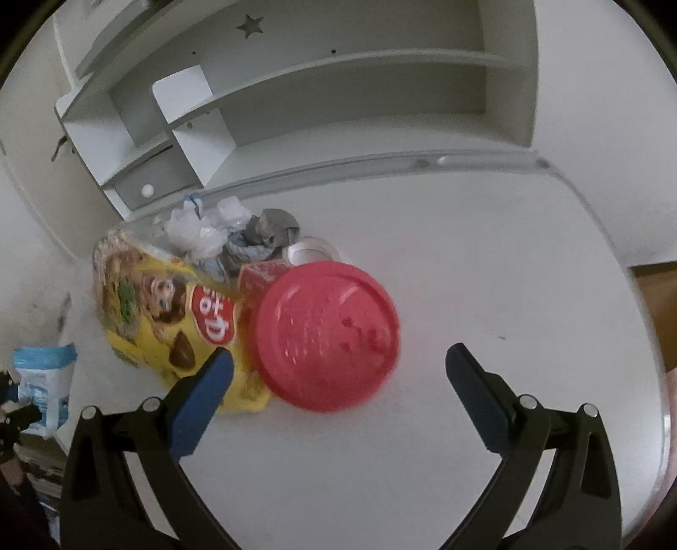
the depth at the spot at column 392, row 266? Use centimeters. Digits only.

18.9

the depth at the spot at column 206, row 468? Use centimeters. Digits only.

12.2

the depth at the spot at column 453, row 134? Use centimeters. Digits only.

30.0

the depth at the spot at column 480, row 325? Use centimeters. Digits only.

14.6

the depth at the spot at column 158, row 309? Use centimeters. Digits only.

11.0

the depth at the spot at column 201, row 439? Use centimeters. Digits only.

13.6

